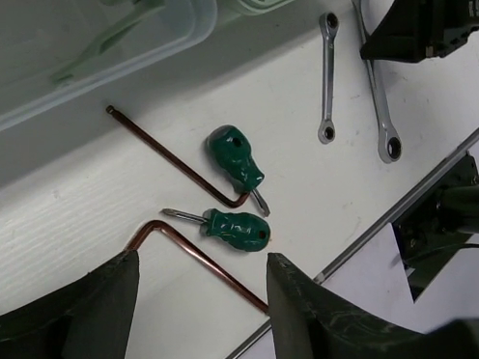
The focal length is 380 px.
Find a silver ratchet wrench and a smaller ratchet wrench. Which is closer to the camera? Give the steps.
Silver ratchet wrench: pixel (390, 146), depth ≈ 46.1 cm
Smaller ratchet wrench: pixel (328, 21), depth ≈ 40.8 cm
Compare the depths: 40.8 < 46.1
Closer to the camera: smaller ratchet wrench
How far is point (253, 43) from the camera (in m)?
0.358
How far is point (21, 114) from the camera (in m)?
0.171
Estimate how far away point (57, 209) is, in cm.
27.6
